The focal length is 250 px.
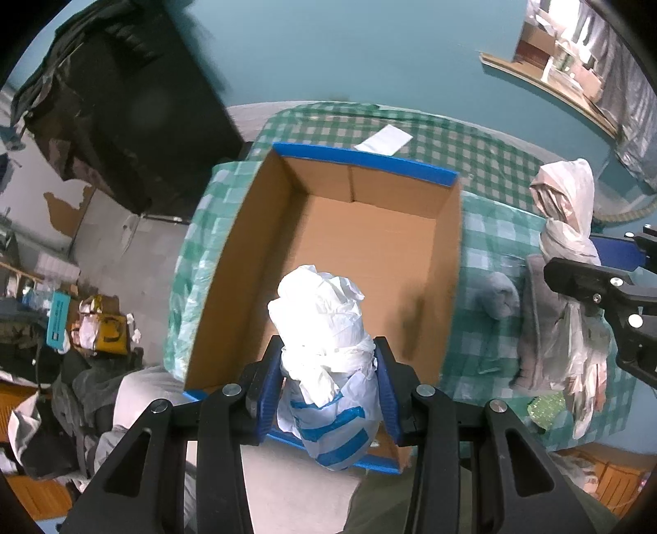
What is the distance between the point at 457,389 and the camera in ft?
0.891

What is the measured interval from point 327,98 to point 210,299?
0.915 metres

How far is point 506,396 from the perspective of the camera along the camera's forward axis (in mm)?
255

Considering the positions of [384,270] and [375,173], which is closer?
[375,173]

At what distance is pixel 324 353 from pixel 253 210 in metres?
0.233

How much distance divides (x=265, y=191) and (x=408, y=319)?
0.239m

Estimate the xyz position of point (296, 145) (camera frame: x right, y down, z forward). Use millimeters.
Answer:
(-36, -154, 265)

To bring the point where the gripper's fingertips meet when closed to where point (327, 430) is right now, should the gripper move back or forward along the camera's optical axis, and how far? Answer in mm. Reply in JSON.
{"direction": "back", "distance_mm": 47}

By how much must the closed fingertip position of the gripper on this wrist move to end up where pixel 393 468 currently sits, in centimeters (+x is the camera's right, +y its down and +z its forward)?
(5.8, 13.0, 3.5)

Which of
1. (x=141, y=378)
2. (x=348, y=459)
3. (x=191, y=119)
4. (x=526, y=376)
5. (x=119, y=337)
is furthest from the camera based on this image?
(x=119, y=337)

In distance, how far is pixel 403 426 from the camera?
0.065 meters

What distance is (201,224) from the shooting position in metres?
0.378

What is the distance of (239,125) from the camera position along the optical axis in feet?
3.348

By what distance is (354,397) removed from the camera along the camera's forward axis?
3.40 inches

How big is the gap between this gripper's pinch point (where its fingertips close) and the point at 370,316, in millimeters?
190

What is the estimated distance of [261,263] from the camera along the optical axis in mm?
329

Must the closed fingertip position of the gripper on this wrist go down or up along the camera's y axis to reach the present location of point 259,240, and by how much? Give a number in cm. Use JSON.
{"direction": "up", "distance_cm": 8.0}

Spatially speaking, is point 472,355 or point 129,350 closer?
point 472,355

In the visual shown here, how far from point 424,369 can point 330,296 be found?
178 millimetres

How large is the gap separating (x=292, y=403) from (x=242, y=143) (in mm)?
1334

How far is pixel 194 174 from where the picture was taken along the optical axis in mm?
870

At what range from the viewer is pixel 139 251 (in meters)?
1.269

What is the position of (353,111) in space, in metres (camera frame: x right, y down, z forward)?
(0.099, -0.611, 0.785)

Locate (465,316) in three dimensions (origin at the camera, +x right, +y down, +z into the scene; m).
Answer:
(0.184, 0.053, 0.296)

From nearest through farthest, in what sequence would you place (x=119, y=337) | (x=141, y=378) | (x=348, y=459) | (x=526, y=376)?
(x=348, y=459) < (x=526, y=376) < (x=141, y=378) < (x=119, y=337)

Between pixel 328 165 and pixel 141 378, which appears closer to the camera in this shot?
pixel 328 165

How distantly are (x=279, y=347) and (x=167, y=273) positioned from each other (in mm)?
1385
